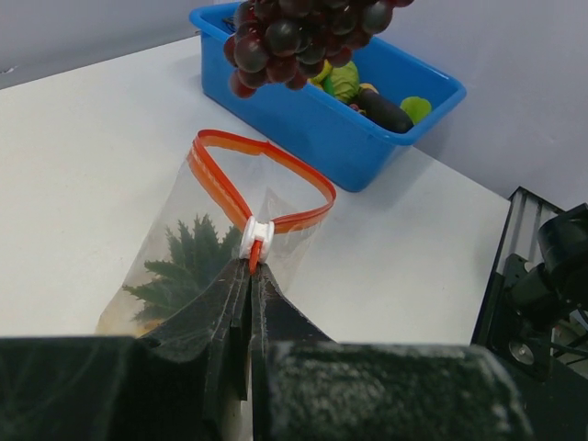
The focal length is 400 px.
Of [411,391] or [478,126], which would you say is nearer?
[411,391]

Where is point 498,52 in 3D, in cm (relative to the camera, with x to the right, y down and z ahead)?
(32.7, -26.9, 66.4)

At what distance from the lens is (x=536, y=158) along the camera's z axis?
0.717 m

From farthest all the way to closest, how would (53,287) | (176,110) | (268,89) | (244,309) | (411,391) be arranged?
1. (176,110)
2. (268,89)
3. (53,287)
4. (244,309)
5. (411,391)

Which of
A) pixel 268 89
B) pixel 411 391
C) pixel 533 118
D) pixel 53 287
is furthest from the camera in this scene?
pixel 533 118

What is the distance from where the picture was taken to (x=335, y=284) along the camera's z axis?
1.559 ft

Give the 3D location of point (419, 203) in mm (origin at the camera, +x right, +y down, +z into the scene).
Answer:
(195, -26, 641)

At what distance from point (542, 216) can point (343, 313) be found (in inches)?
18.67

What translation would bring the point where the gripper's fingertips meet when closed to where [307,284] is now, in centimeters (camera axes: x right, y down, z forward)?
(3.0, 5.5, 31.3)

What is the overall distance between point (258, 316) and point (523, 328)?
0.520m

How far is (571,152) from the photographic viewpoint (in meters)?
0.687

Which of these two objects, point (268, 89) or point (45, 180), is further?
point (268, 89)

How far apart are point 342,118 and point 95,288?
1.166ft

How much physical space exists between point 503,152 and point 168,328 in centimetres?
77.9

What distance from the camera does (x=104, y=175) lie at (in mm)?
483

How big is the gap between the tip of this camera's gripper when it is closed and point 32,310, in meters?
0.303

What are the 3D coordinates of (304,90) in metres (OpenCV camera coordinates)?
(0.012, -0.169, 0.524)

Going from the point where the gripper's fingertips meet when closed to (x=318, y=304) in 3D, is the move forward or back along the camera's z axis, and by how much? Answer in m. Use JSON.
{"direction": "forward", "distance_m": 0.299}

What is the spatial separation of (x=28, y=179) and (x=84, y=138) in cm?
10.1

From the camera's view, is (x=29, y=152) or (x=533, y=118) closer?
(x=29, y=152)

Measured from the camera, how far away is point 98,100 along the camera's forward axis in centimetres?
58.3

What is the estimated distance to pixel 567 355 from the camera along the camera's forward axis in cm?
50.8

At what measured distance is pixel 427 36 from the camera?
2.302ft

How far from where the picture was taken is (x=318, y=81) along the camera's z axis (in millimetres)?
649

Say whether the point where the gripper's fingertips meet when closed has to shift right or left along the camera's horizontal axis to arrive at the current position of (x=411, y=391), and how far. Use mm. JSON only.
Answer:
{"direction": "right", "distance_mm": 25}

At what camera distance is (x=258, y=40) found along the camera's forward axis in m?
0.235

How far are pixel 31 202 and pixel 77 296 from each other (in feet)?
0.452
